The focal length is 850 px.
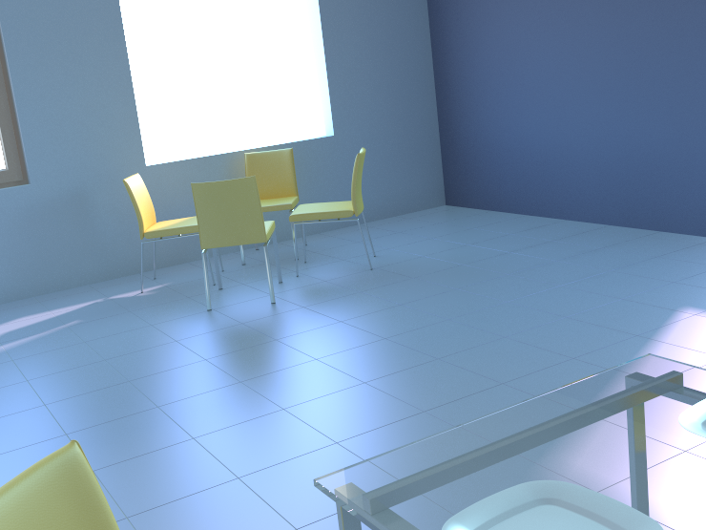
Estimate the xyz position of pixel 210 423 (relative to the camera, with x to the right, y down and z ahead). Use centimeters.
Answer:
(-51, 57, 304)

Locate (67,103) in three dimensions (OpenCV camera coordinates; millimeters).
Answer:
(-1828, -1031, 5329)

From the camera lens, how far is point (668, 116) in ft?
16.3

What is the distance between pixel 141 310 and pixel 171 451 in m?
2.00

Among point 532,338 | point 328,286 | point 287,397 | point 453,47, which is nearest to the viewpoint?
point 287,397

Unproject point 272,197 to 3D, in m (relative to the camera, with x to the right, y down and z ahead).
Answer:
(-0.56, -0.47, 5.90)

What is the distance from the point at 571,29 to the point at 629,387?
4.43m

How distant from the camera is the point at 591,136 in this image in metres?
5.50

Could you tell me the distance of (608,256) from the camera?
15.6ft

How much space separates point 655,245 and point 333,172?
98.1 inches

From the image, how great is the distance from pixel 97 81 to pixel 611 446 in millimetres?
4833

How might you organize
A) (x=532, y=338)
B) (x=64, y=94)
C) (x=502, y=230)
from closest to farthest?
(x=532, y=338)
(x=64, y=94)
(x=502, y=230)

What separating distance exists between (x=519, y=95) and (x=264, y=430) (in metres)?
3.82

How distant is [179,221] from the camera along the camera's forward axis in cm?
532

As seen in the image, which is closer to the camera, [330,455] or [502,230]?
[330,455]

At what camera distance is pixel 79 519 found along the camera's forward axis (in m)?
1.18

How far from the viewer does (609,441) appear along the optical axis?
1.29 metres

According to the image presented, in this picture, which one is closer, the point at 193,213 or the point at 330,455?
the point at 330,455

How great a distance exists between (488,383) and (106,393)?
1553 millimetres

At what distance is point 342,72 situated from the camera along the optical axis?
6.33m

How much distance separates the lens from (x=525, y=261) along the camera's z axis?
16.0 ft

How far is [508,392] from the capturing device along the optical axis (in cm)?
303

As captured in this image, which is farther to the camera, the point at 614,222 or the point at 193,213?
the point at 193,213
